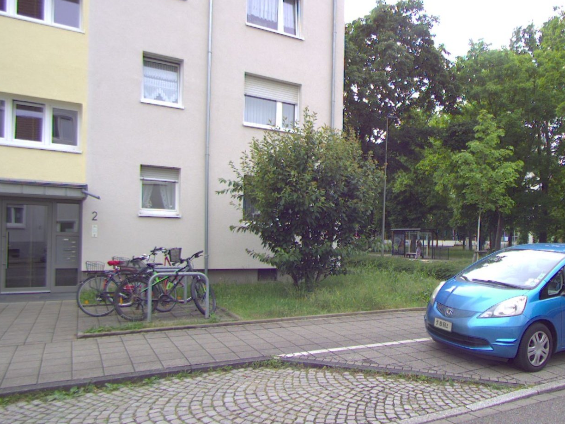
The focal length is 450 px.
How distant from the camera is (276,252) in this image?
29.3 ft

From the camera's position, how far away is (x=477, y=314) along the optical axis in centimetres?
521

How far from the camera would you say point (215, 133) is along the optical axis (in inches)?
508

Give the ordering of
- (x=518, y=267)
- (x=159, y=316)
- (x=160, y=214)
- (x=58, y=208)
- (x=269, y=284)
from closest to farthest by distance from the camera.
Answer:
(x=518, y=267)
(x=159, y=316)
(x=269, y=284)
(x=160, y=214)
(x=58, y=208)

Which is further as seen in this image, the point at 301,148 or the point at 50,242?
the point at 50,242

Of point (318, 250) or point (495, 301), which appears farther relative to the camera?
point (318, 250)

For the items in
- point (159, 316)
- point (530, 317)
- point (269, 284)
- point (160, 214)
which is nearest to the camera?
point (530, 317)

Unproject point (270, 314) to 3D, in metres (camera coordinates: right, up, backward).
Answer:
(-0.20, -1.71, -7.98)

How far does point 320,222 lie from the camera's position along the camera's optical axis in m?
10.4

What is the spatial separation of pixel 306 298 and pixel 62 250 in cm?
638

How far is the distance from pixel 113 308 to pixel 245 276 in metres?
5.54

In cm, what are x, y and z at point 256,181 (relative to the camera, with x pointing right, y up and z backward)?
(-58, 67, -1084)

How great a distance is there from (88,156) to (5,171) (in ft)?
5.44

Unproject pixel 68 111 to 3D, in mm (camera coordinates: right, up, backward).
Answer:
(-5789, 2612, -13614)

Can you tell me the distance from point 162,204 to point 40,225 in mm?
3670

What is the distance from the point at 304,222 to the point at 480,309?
5.25m

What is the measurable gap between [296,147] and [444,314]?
17.2 ft

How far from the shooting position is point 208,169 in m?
12.8

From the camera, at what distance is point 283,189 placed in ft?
30.3

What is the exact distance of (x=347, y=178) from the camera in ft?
34.5

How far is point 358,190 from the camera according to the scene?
10.5 metres

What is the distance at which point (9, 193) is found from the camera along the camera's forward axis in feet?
37.2

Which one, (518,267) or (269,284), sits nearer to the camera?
(518,267)
